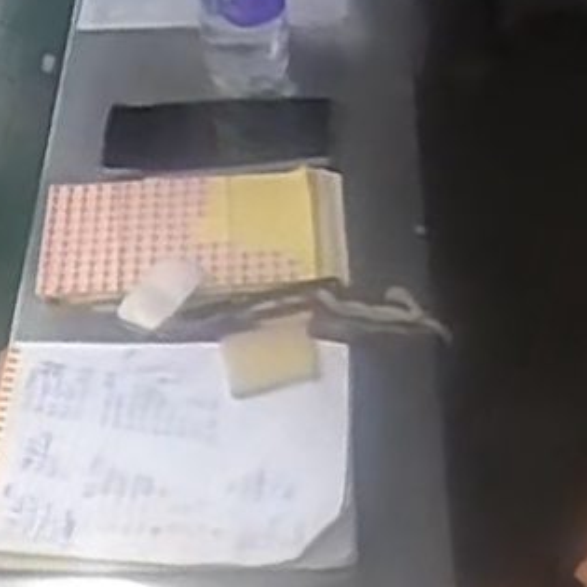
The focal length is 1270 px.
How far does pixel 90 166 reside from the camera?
896mm

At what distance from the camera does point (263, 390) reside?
2.448 feet

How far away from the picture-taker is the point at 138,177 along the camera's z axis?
2.943 feet

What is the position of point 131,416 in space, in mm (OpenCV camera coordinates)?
(-95, 72, 741)

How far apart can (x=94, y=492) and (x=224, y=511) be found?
0.246 feet

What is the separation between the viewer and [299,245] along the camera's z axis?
2.694 ft

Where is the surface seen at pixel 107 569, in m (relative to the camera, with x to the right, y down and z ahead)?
(-0.099, 0.147, 0.672)

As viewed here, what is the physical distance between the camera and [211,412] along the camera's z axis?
0.74 meters

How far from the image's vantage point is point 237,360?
2.482 feet

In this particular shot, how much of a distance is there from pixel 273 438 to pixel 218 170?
0.26 meters

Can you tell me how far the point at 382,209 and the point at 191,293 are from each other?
206mm

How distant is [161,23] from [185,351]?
31.7cm

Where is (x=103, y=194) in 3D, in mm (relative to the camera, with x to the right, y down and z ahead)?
(-129, -67, 857)

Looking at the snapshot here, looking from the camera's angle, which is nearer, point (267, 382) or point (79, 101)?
point (267, 382)

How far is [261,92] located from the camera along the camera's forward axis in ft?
3.04

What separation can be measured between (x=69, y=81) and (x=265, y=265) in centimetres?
24.6

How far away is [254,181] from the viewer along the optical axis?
2.845 feet

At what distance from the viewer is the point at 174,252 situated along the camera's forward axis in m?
0.82

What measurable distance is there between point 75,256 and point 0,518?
201 mm
